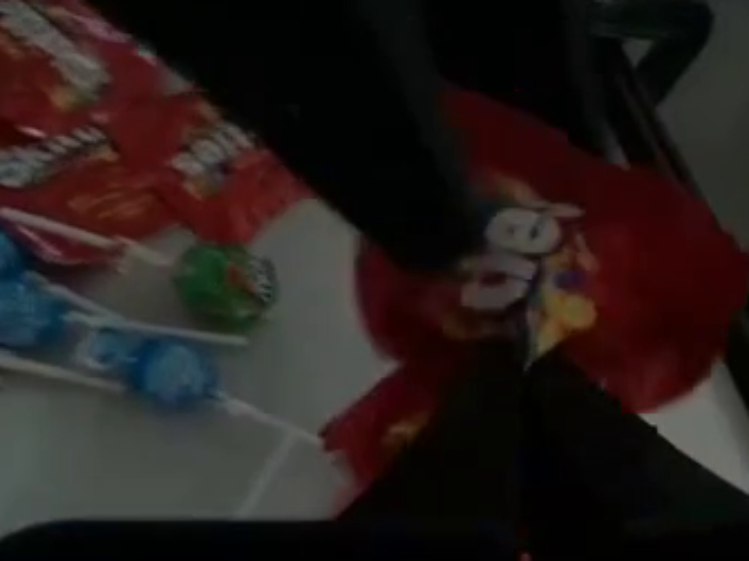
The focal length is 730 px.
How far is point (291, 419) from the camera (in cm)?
24.0
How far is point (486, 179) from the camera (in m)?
0.12
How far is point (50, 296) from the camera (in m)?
0.22
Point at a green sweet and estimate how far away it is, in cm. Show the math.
Pixel: (224, 280)
Edges: (174, 283), (275, 291)
Span in the image = sqrt((275 - 174)**2 + (291 - 283)**2) = 101 px
Real span ~ 3.2 cm
Distance = focal length * real span / span in the image = 730 * 3.2 / 101 = 23.1 cm
